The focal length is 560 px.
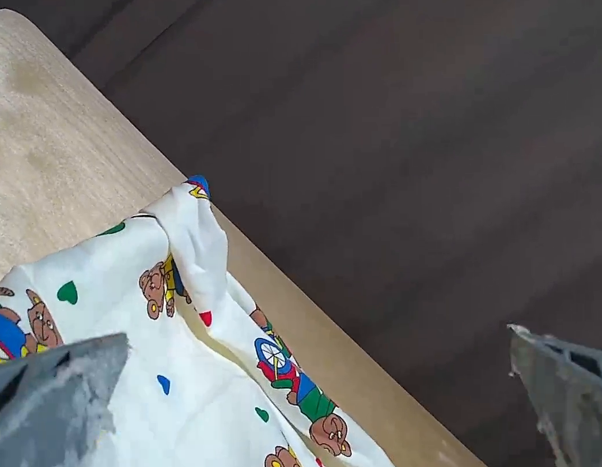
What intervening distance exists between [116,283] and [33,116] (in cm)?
12.5

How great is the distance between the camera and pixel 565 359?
92 millimetres

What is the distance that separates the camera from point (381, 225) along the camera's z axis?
996 millimetres

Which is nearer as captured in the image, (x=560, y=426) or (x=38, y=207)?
(x=560, y=426)

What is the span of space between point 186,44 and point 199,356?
65.8 centimetres

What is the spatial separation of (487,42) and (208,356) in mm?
721

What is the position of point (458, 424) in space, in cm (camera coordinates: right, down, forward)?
(35.4, 43.7, 126.3)

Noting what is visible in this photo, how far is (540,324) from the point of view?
3.628ft

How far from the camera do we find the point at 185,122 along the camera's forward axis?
89.9 centimetres

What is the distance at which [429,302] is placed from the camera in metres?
1.082

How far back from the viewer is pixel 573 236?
0.997 m

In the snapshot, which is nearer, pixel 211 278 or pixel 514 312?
pixel 211 278

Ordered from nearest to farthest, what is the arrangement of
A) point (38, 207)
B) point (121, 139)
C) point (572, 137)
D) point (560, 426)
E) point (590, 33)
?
point (560, 426) < point (38, 207) < point (121, 139) < point (590, 33) < point (572, 137)

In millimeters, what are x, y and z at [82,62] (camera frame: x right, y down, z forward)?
(-340, -260, 844)

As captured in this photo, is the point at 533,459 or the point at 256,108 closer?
the point at 256,108

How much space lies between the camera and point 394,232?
1.001 m

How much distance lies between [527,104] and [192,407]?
79.1 cm

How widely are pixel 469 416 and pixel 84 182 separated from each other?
1153 mm

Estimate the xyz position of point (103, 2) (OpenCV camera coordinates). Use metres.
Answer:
(-0.294, -0.336, 0.795)

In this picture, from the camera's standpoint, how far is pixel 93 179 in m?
0.317

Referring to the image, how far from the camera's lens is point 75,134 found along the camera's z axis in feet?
1.070

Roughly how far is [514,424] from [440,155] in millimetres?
717

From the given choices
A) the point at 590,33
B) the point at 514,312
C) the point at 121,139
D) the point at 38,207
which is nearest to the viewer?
the point at 38,207
